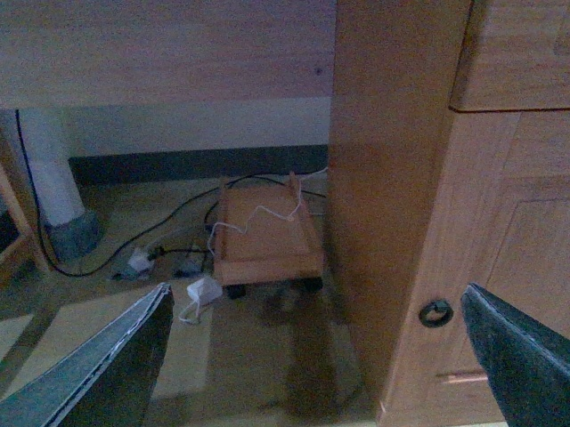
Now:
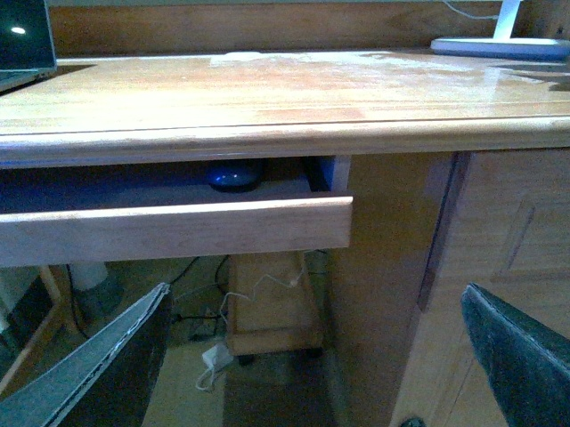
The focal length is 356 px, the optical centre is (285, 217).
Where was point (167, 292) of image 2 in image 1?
on the gripper
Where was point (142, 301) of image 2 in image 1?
on the gripper
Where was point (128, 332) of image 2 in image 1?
on the gripper
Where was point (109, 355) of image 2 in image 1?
on the gripper
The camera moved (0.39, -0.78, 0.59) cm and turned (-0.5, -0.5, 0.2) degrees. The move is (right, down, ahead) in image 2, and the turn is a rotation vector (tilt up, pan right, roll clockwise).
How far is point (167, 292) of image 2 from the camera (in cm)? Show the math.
In image 1: it moves with the camera, so can't triangulate
Depth ≈ 9.6 cm
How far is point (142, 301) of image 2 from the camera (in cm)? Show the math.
In image 1: it moves with the camera, so can't triangulate
Depth ≈ 8.8 cm
